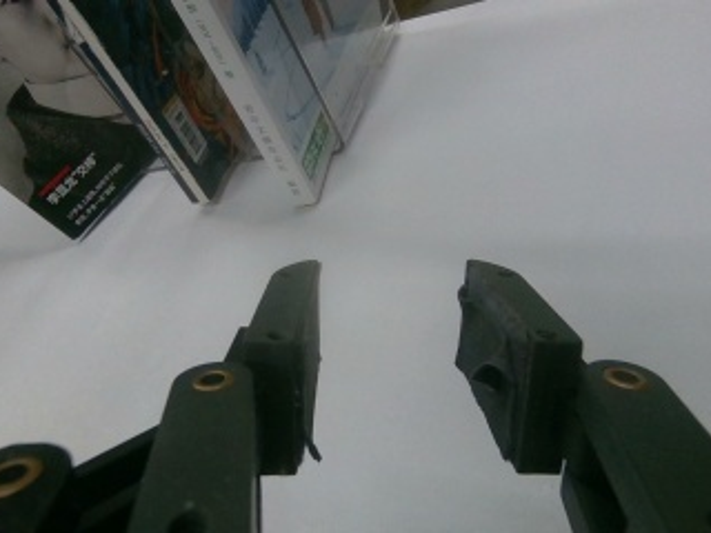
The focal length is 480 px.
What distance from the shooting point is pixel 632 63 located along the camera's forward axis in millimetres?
259

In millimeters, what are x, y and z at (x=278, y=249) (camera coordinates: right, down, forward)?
(-44, -9, 274)

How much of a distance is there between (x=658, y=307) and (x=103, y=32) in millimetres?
278

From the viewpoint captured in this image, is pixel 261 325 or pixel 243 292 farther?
pixel 243 292

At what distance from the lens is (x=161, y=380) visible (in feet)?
0.81

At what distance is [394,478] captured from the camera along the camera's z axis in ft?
0.57

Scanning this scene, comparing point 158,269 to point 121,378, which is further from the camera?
point 158,269

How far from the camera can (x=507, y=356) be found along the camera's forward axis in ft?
0.27

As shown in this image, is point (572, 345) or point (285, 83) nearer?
point (572, 345)

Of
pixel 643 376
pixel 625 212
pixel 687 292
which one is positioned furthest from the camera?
pixel 625 212

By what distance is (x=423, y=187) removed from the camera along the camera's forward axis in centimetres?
26.1

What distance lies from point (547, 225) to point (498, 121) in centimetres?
8.4

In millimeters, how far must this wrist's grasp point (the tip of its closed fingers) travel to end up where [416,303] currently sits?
106

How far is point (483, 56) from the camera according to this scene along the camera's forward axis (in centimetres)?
31.6

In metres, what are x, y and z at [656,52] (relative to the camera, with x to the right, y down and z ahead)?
(0.160, -0.114, 0.257)

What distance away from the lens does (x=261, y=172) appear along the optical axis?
331 mm

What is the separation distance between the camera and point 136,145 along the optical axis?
379mm

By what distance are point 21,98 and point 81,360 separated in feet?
0.60

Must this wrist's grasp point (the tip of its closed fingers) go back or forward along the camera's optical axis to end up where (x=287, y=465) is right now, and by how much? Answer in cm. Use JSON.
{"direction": "back", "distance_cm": 3.5}

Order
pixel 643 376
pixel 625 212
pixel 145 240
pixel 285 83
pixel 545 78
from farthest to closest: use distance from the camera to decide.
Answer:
1. pixel 145 240
2. pixel 545 78
3. pixel 285 83
4. pixel 625 212
5. pixel 643 376

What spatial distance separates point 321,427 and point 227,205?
178 millimetres

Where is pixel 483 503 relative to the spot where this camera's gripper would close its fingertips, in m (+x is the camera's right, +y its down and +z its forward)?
(0.035, 0.071, 0.046)

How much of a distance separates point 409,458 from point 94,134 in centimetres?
32.7

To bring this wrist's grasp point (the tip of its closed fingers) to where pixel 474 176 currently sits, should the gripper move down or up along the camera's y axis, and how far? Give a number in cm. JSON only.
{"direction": "up", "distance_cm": 5.3}

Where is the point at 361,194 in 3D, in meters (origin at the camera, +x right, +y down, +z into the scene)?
(0.003, -0.041, 0.277)

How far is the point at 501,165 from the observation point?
249mm

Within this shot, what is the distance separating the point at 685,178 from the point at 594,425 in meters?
0.19
